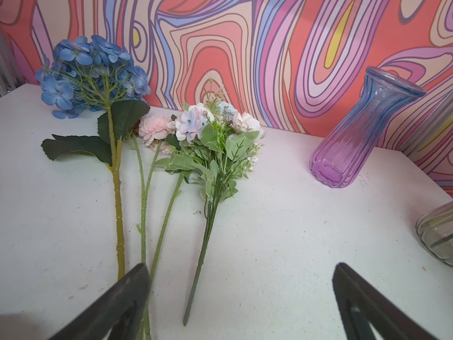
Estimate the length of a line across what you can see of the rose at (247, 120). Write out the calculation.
Real size ≈ 4.4 cm
Endpoints: (231, 122), (258, 120)
Size in pixels = √((258 - 231)² + (122 - 120)²) = 27 px
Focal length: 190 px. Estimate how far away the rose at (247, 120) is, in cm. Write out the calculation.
Depth = focal length × real size / size in pixels = 190 × 4.4 / 27 = 31.0 cm
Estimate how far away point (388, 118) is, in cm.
34.4
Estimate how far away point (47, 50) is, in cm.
42.4
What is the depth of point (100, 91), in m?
0.381
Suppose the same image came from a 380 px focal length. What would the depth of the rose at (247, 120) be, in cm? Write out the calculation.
Depth = focal length × real size / size in pixels = 380 × 4.4 / 27 = 61.9 cm
